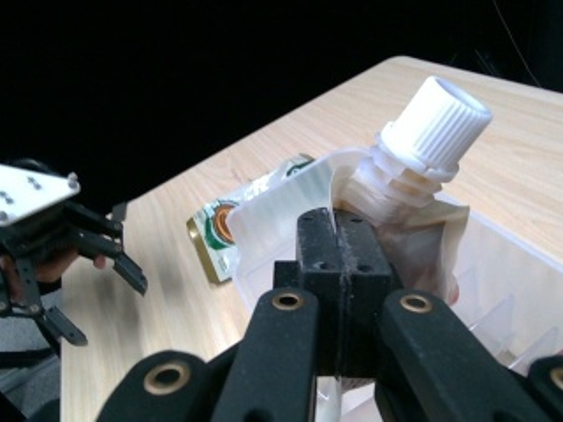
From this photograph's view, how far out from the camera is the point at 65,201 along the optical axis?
0.342 m

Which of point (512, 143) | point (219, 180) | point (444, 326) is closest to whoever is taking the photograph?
point (444, 326)

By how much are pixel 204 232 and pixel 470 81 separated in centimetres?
40.0

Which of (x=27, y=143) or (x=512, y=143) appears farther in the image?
(x=27, y=143)

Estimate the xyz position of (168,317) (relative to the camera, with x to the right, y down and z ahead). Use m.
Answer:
(-0.109, 0.102, 0.370)

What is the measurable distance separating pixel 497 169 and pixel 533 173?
0.031m

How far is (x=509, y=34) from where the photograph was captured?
1253mm

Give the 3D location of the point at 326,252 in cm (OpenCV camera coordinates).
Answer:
(1.0, 0.9, 8.6)

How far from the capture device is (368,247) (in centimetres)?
8.6

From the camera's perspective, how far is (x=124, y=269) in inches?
13.89

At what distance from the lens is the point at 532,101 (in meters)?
0.431

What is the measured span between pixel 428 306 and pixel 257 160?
0.474 meters

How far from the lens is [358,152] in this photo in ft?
1.007

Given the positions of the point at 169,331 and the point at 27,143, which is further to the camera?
the point at 27,143

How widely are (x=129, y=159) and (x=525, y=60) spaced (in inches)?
52.08

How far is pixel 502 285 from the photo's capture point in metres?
0.227

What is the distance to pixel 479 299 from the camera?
254 millimetres
